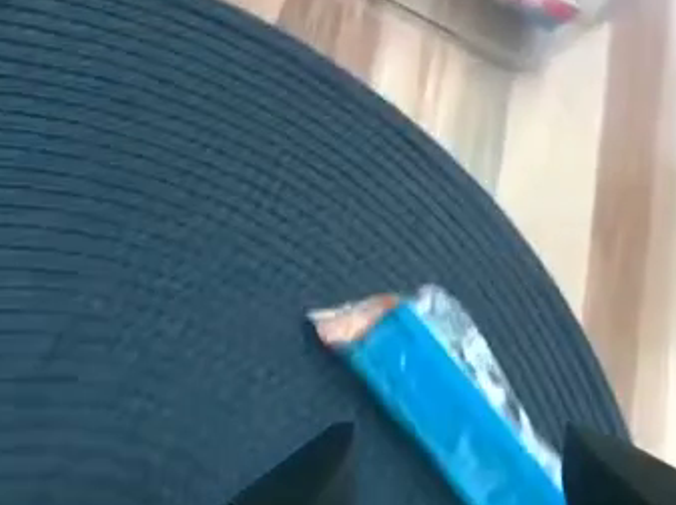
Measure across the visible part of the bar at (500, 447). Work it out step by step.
Real size ≈ 3.0 cm
Endpoints: (451, 487), (531, 423)
Apparent size = sqrt((531 - 451)^2 + (487 - 423)^2) = 102 px
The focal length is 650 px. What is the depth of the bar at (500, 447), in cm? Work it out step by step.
Depth = focal length * real size / apparent size = 650 * 3.0 / 102 = 19.1 cm
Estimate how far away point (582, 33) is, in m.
0.272
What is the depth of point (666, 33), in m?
0.303
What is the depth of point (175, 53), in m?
0.182
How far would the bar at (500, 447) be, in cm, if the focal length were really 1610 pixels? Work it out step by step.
Depth = focal length * real size / apparent size = 1610 * 3.0 / 102 = 47.4 cm
